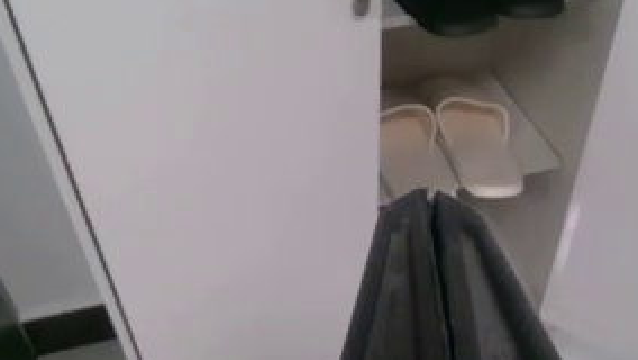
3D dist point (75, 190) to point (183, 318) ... 20.9 centimetres.
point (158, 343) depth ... 81.5 centimetres.
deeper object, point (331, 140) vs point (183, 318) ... Point (183, 318).
